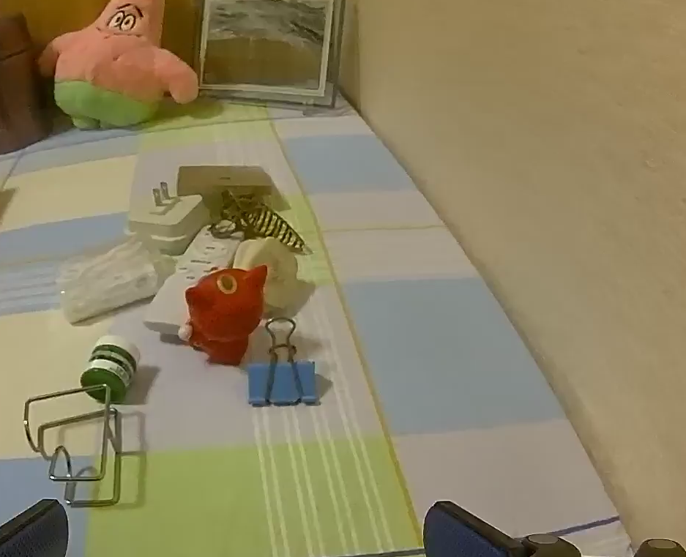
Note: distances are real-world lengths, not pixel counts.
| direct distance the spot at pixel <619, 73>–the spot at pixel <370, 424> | 0.25 meters |
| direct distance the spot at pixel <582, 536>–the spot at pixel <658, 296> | 0.13 meters |
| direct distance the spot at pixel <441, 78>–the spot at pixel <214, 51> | 0.39 meters |
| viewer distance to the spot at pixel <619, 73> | 0.25 meters |
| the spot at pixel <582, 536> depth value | 0.26 meters |
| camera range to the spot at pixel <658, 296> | 0.25 meters |
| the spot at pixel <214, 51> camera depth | 0.72 meters |
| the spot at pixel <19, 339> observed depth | 0.36 meters |
